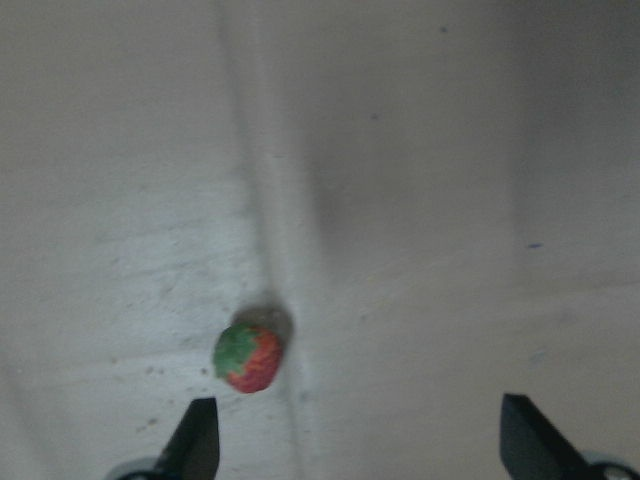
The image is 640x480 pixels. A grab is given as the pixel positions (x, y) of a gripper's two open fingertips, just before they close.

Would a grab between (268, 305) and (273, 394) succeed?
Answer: Yes

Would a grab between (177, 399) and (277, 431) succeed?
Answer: No

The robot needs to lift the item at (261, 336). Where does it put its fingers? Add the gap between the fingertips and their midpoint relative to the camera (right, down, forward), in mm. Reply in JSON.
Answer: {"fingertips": [[196, 335], [300, 367]], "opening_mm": 55, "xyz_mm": [-37, 56, 234]}

